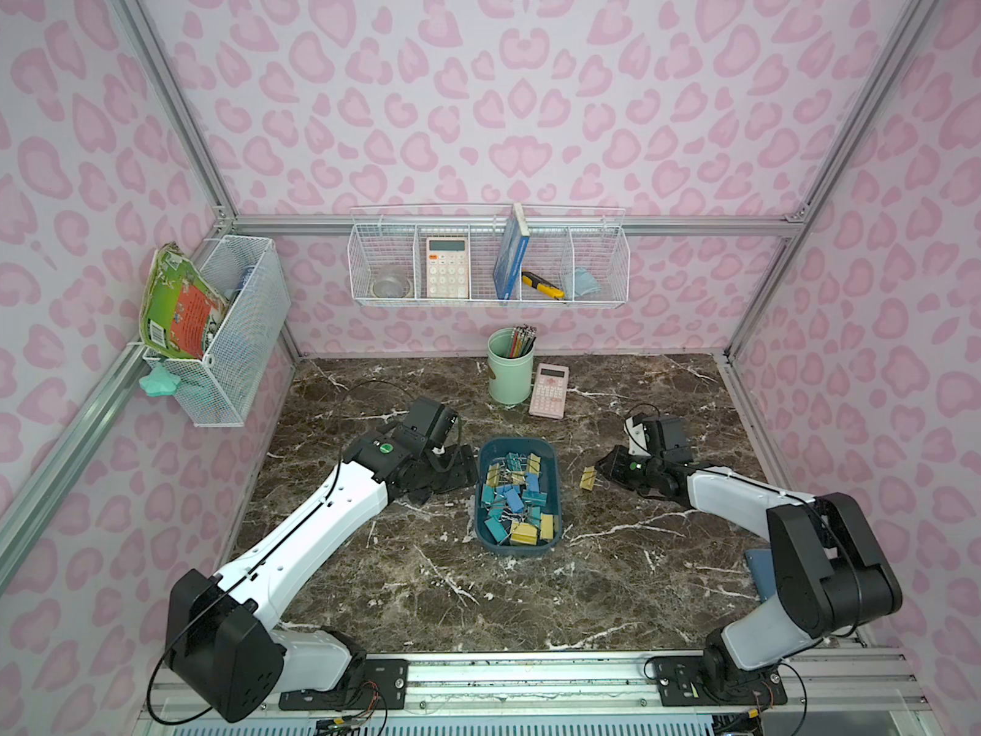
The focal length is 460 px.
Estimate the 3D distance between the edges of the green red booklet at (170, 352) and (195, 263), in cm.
16.4
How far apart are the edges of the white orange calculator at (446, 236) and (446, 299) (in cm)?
12.7
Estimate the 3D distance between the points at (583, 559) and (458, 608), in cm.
25.3
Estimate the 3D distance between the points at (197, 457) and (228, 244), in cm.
42.3
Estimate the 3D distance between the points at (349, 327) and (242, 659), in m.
0.921
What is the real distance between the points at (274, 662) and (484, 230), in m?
0.818
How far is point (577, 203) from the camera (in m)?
0.967
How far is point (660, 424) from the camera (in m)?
0.758
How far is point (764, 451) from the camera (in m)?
1.060
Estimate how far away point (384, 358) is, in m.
1.233
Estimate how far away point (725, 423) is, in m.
1.087
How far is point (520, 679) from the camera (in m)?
0.762
